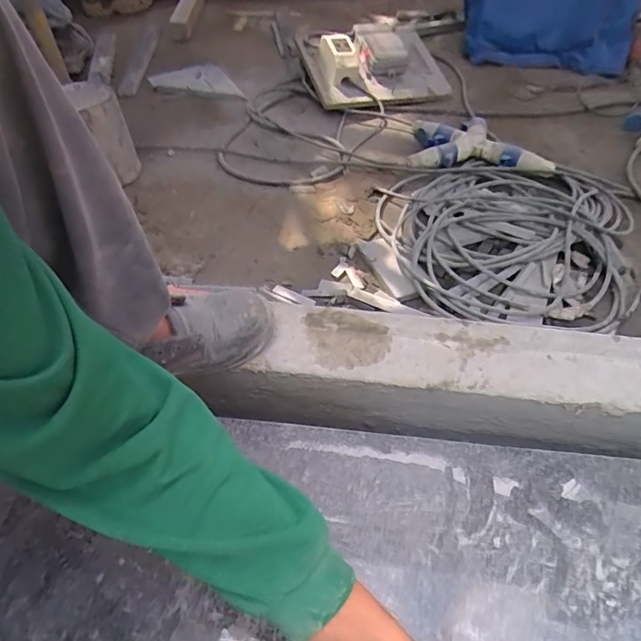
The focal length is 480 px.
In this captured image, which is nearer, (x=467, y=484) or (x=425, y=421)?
(x=467, y=484)

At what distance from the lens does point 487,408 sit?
58.5 centimetres

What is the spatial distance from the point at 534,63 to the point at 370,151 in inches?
31.64

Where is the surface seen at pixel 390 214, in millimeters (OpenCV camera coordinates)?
(158, -240, 1092)

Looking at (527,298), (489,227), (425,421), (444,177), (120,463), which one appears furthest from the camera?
(444,177)

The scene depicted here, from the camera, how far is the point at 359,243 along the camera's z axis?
996 mm

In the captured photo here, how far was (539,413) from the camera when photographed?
57.6 cm

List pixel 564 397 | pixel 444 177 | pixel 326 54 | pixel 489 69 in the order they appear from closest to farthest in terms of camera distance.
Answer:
pixel 564 397 < pixel 444 177 < pixel 326 54 < pixel 489 69

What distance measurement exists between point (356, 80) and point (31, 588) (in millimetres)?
1369

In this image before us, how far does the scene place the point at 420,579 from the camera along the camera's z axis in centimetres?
44.9

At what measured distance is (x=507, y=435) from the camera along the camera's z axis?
62.1 cm

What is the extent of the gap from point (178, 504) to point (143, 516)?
21 millimetres

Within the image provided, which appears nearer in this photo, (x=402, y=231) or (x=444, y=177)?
(x=402, y=231)

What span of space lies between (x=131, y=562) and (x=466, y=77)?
1562 millimetres

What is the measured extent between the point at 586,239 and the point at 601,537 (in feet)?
2.215

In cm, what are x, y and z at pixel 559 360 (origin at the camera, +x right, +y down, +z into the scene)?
(29.8, 5.0, 59.9)

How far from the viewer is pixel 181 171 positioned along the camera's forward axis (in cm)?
120.8

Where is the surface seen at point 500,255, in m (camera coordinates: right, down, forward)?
(0.354, -0.128, 0.948)

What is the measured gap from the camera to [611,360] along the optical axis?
0.600m

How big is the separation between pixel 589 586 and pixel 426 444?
19.2cm

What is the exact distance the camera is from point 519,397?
1.855 ft

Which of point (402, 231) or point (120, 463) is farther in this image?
point (402, 231)

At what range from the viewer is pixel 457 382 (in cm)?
57.6
